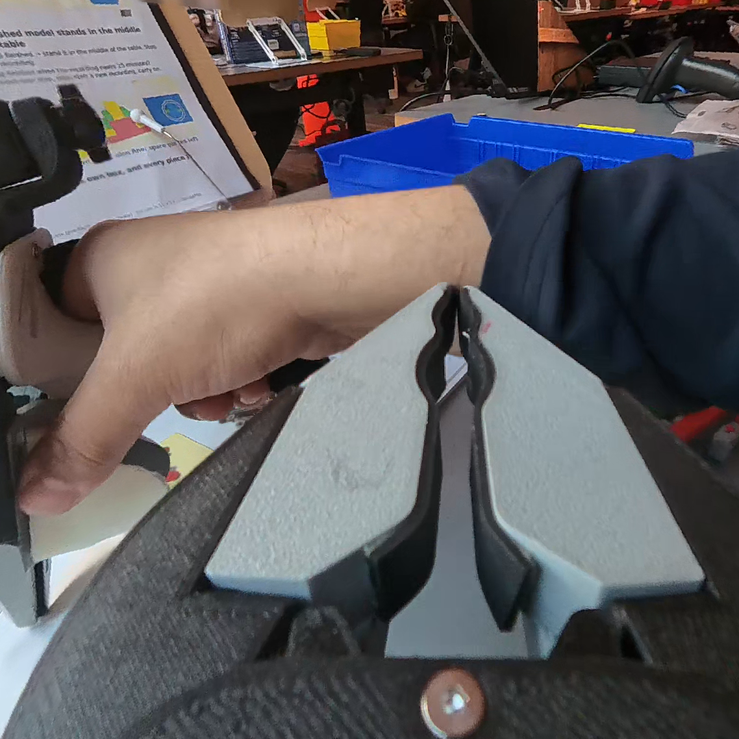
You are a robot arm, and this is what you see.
Not the pixel distance, the real one: how far is point (683, 135) from point (685, 408)? (in centimetres) Answer: 55.3 centimetres
Is point (738, 207) or is point (10, 110) the farther one from the camera? Answer: Point (10, 110)
Which one is more distant from the lens: point (685, 408) or point (683, 135)? Answer: Point (683, 135)
Is the distance from the camera to point (602, 322) smaller than the distance from the camera to point (72, 172)? (Y/N) Answer: Y
What's the depth of point (117, 276) in this frame? (in centimetres) Answer: 18.1 centimetres
Say how far point (602, 322) is from point (738, 207). (in centimetres) Answer: 5.1 centimetres
